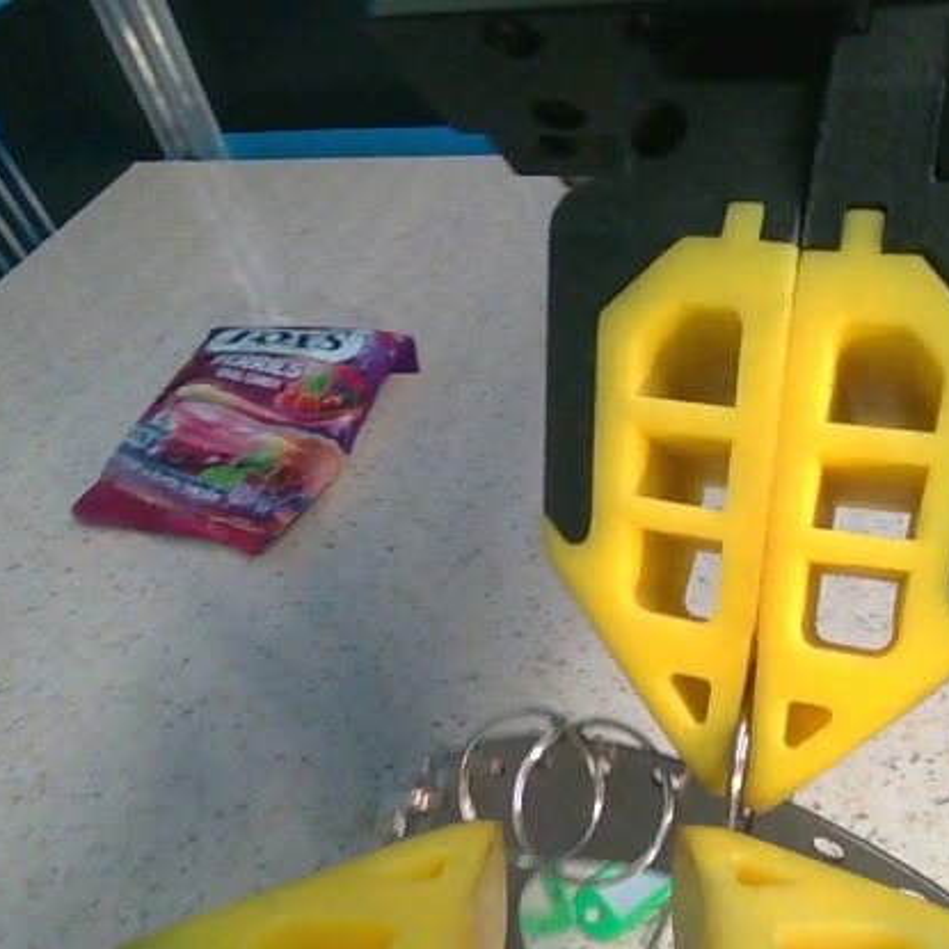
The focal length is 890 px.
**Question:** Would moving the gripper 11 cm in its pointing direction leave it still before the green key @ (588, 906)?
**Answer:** yes

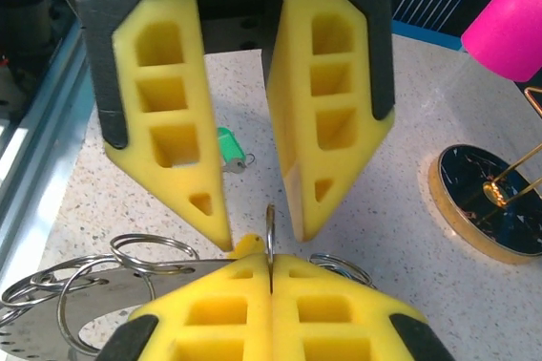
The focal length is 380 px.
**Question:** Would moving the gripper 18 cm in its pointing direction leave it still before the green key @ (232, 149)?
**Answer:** yes

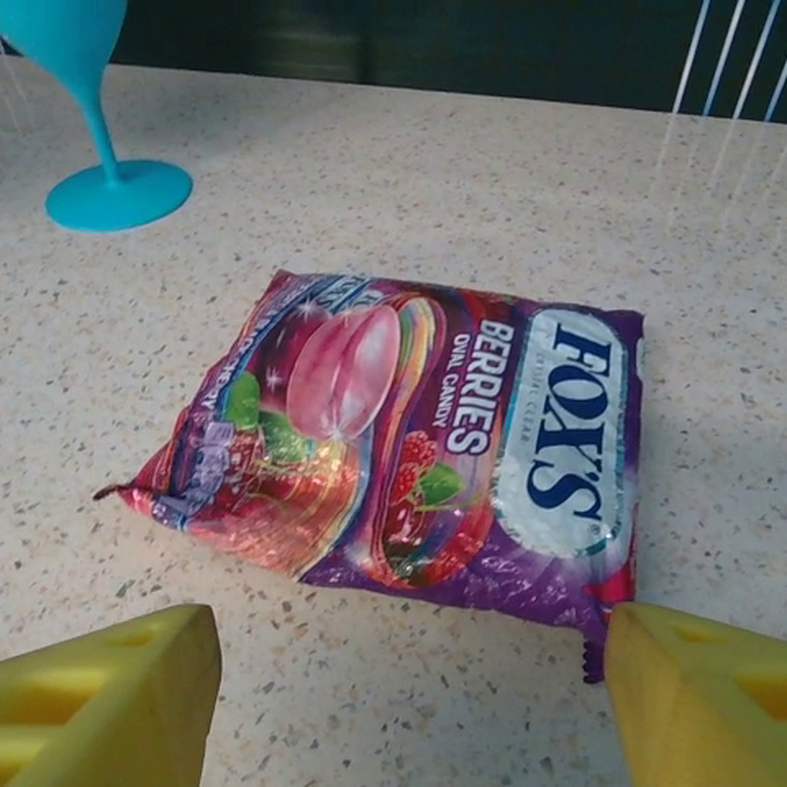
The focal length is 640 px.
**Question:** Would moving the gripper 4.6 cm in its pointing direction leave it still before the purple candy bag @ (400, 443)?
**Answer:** yes

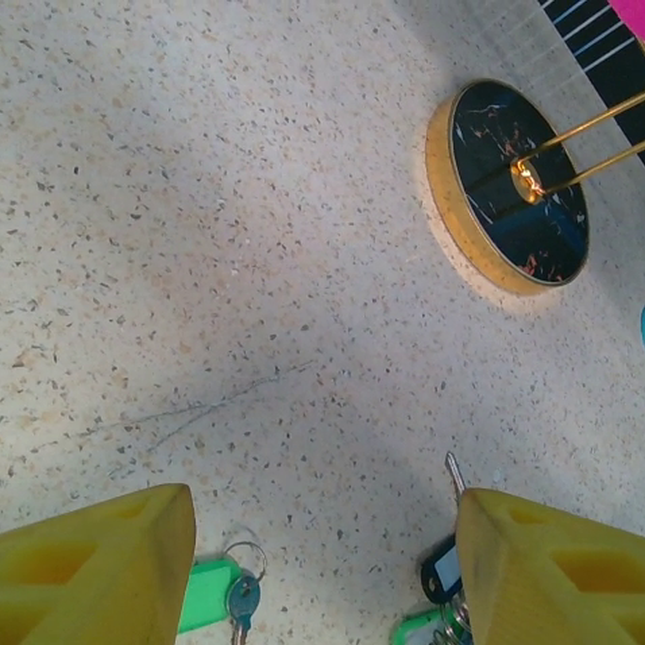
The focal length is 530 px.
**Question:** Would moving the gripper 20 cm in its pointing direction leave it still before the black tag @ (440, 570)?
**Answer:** no

